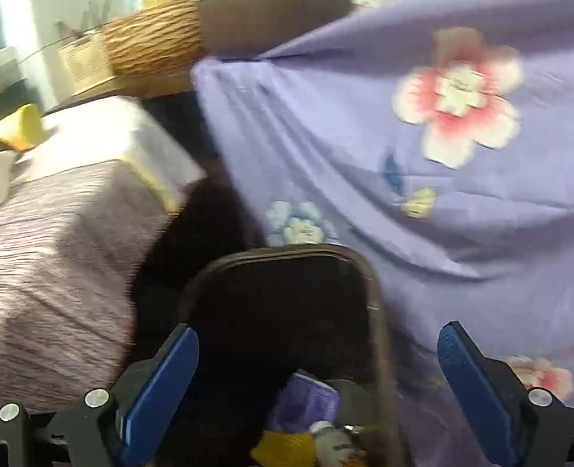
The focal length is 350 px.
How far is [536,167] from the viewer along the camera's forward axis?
256 millimetres

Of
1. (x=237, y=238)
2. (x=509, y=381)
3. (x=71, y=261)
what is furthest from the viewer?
(x=237, y=238)

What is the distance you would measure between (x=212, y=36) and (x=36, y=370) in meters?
0.54

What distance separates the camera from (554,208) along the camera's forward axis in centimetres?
24.4

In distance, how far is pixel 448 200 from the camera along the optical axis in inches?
13.55

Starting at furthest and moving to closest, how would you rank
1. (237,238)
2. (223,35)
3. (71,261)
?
(237,238) → (223,35) → (71,261)

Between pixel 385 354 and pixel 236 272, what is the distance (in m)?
0.20

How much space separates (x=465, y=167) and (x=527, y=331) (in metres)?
0.21

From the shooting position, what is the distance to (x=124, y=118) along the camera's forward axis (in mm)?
396

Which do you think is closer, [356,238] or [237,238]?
[356,238]

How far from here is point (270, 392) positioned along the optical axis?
20.13 inches

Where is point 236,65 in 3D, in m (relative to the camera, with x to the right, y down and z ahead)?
(-0.087, -0.273, 0.516)

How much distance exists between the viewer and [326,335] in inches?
19.09

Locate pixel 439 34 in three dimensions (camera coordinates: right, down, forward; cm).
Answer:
(16.5, -22.3, 31.2)

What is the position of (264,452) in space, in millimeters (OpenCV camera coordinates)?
(-38, 300, 407)

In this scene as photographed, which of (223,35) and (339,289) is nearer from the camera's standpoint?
(339,289)

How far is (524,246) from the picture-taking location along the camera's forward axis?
0.973 feet

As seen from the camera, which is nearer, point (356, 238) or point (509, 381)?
point (509, 381)

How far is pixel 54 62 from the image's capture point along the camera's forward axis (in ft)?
2.47

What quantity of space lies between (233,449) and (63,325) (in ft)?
1.02

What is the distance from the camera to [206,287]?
38.4cm

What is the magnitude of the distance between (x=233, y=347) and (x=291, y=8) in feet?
1.63

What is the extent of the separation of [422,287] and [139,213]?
15.05 inches
